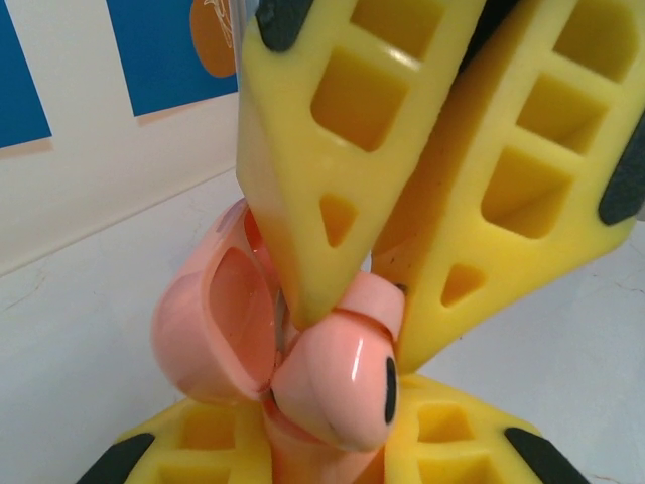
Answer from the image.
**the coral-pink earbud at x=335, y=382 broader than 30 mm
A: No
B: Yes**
A

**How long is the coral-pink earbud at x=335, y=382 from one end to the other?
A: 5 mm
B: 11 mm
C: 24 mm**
C

